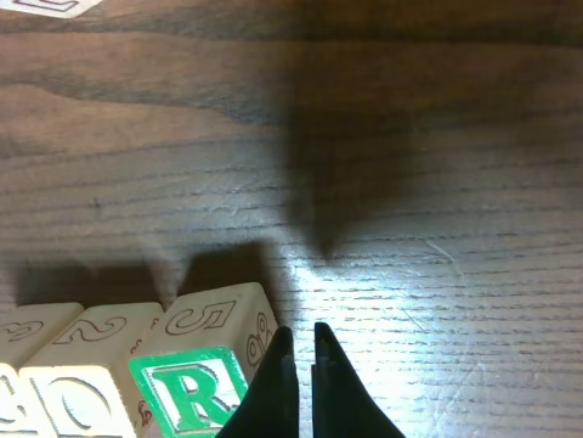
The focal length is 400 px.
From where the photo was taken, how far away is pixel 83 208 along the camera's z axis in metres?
0.12

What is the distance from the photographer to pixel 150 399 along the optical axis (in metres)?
0.10

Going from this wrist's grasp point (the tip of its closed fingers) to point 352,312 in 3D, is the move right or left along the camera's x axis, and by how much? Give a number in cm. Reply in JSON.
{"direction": "right", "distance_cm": 1.8}

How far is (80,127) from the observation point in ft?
0.37

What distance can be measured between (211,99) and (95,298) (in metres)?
0.08

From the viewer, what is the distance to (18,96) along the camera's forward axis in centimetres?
11.2

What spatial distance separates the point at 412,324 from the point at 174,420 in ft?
0.23

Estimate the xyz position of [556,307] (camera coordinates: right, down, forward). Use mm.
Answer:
(71, 24, 105)

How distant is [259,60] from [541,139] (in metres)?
0.07

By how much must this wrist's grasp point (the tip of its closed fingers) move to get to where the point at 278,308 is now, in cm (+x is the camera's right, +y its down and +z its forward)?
(-0.4, -0.7, 2.6)

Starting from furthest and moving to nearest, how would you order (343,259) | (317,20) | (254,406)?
(343,259), (317,20), (254,406)

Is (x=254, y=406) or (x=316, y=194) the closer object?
(x=254, y=406)

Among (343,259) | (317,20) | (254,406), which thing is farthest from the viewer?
(343,259)

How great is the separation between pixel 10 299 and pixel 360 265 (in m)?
0.12

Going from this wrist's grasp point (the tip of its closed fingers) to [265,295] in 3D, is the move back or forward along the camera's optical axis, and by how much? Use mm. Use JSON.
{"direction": "forward", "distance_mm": 23}

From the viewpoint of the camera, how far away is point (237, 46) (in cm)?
9.6

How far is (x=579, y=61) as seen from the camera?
8.4 centimetres

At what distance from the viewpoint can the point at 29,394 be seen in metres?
0.11

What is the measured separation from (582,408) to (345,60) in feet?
0.39

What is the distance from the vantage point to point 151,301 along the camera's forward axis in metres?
0.13

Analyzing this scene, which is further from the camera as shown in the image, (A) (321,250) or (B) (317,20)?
(A) (321,250)

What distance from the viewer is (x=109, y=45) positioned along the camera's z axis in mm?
102

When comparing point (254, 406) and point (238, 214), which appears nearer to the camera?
point (254, 406)

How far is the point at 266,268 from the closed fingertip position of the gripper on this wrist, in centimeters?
3.1

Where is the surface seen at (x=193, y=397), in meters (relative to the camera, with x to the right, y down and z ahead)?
(-0.025, 0.046, 0.102)

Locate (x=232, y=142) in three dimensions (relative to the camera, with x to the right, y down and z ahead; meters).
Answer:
(-0.016, -0.020, 0.105)
